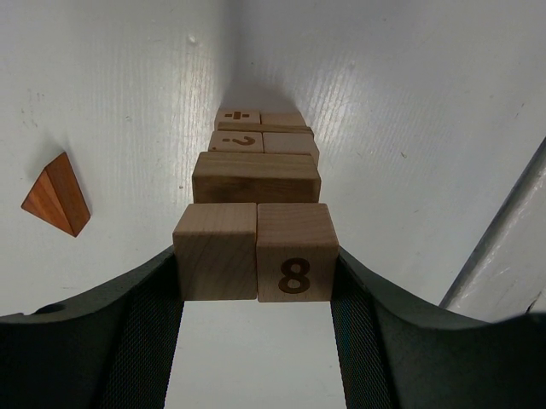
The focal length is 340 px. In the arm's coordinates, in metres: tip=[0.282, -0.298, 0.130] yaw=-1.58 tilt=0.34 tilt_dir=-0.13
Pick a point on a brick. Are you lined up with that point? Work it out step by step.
Brick: at (257, 178)
Going straight down, the gripper lands at: (258, 246)
Offset right in the image ≈ 0.000 m
Offset up in the image ≈ 0.025 m
Image right, in the arm's axes = (cos(yaw), sin(yaw)) = (cos(-1.58), sin(-1.58)) = (-0.009, -1.000)
Image up, in the arm's axes = (-sin(yaw), cos(yaw)) = (1.000, -0.009)
Move = offset right × image right + offset up × image up = 0.000 × (-0.009, -1.000) + 0.025 × (1.000, -0.009) = (0.025, 0.000) m
New position = tip + move = (0.282, -0.298) + (0.025, 0.000) = (0.307, -0.298) m
Distance to move = √(0.025² + 0.000²) = 0.025 m
Lined up (within 0.02 m)? 0.025 ≥ 0.02, so no
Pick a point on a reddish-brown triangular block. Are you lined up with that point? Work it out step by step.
Reddish-brown triangular block: at (59, 194)
Going straight down, the gripper lands at: (258, 246)
Offset right in the image ≈ -0.144 m
Offset up in the image ≈ -0.024 m (as if seen from straight overhead; perspective puts the point's pixel above the landing spot)
Image right, in the arm's axes = (cos(yaw), sin(yaw)) = (cos(-1.58), sin(-1.58)) = (-0.009, -1.000)
Image up, in the arm's axes = (-sin(yaw), cos(yaw)) = (1.000, -0.009)
Move = offset right × image right + offset up × image up = -0.144 × (-0.009, -1.000) + (-0.024) × (1.000, -0.009) = (-0.023, 0.144) m
New position = tip + move = (0.282, -0.298) + (-0.023, 0.144) = (0.259, -0.154) m
Distance to move = √((-0.023)² + 0.144²) = 0.146 m
Lined up (within 0.02 m)? 0.146 ≥ 0.02, so no
